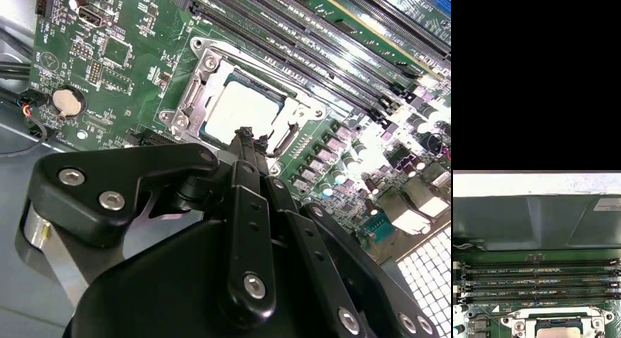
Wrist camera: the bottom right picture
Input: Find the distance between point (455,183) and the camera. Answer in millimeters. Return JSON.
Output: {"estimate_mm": 70}
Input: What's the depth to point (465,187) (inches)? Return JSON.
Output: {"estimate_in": 2.8}
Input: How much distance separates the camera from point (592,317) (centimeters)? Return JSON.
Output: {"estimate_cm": 20.1}
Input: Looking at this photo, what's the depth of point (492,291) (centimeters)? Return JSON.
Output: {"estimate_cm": 21.1}
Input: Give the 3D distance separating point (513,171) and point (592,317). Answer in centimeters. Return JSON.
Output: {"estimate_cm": 16.4}
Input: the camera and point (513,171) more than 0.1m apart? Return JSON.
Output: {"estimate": false}
